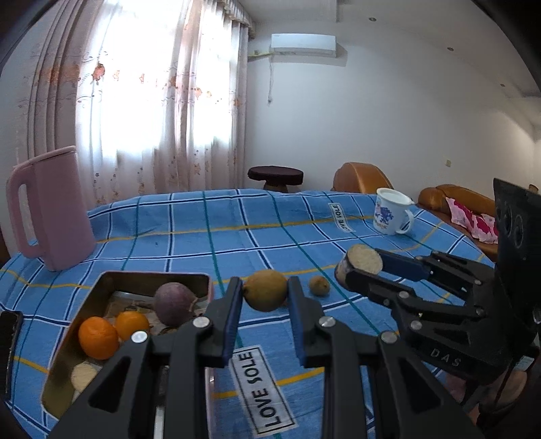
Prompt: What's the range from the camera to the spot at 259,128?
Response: Maybe 237.3 cm.

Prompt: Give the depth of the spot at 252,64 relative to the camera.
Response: The spot at 252,64 sits about 201.4 cm away.

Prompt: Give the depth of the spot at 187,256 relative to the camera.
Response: The depth is 32.6 cm.

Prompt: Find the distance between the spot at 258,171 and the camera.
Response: Around 211.9 cm.

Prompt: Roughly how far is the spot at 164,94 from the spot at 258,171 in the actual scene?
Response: Best guess: 127.4 cm.

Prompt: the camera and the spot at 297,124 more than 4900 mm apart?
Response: no

